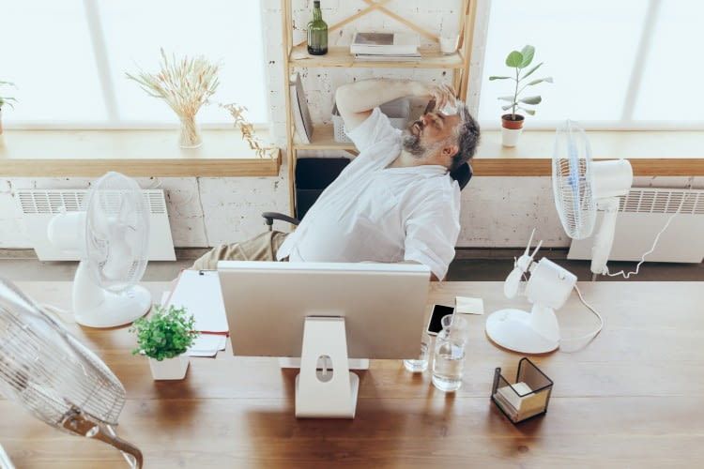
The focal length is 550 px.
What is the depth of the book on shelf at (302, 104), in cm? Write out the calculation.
Edge pixels: (295, 72), (306, 144)
Real span: about 36.8 cm
Apparent span = sqrt((306 - 295)^2 + (144 - 72)^2) = 73 px
Distance from the camera = focal length * real span / apparent span = 550 * 36.8 / 73 = 277.3 cm
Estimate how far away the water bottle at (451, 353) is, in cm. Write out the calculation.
Edge pixels: (453, 314), (445, 392)
Real span: about 21.5 cm
Apparent span = sqrt((453 - 445)^2 + (392 - 314)^2) = 78 px
Distance from the camera = focal length * real span / apparent span = 550 * 21.5 / 78 = 151.6 cm
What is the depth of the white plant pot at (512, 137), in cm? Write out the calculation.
Edge pixels: (501, 133), (521, 133)
Real span: about 11.3 cm
Apparent span = 521 - 501 = 20 px
Distance from the camera = focal length * real span / apparent span = 550 * 11.3 / 20 = 310.8 cm
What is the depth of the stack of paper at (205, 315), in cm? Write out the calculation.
Edge pixels: (191, 269), (191, 356)
Real span: about 28.1 cm
Apparent span = 356 - 269 = 87 px
Distance from the camera = focal length * real span / apparent span = 550 * 28.1 / 87 = 177.6 cm
